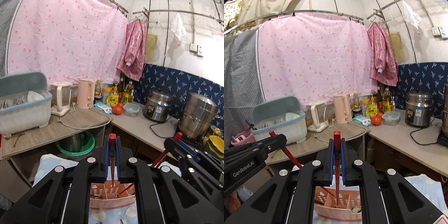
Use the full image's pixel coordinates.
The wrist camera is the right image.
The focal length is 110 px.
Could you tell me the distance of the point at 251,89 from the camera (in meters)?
0.664

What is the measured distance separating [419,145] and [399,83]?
2.523 feet

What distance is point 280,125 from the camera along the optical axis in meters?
0.584

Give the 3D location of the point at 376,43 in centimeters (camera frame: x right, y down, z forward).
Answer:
(42.3, -73.4, 91.0)

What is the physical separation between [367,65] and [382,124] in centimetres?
68.9

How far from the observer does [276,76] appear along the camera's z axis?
749mm

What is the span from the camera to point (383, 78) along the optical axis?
106.2 centimetres

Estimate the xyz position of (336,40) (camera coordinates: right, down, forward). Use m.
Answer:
(0.007, -0.720, 0.895)

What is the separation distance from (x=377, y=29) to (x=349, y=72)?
643 mm

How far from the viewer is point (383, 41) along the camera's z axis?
86.5 centimetres

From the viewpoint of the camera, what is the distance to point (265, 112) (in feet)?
2.300

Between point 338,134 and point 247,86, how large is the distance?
93.6 cm

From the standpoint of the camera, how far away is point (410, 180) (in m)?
0.296

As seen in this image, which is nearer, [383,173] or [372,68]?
[383,173]

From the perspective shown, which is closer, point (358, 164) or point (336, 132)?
point (358, 164)

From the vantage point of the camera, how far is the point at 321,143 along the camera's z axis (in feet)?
2.171

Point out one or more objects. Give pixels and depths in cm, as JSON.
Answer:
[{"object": "worktop", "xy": [402, 137], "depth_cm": 59.7}, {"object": "pink slotted utensil caddy", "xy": [336, 206], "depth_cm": 26.6}]
